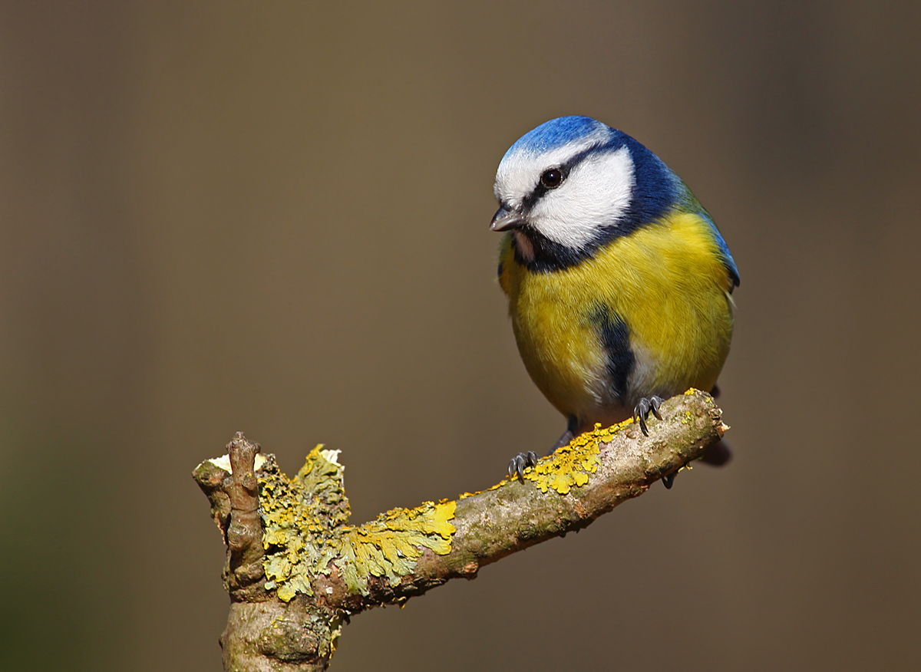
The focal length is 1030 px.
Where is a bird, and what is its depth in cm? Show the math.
Location: (609, 276)
Edge pixels: (562, 119), (669, 486)
Apparent size = √((669 - 562)² + (486 - 119)²) = 382 px
Actual size ≈ 9.0 cm
Distance = focal length × actual size / apparent size = 1030 × 9.0 / 382 = 24.3 cm
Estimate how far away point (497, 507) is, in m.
0.189
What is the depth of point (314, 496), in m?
0.195
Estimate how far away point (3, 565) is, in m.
0.260
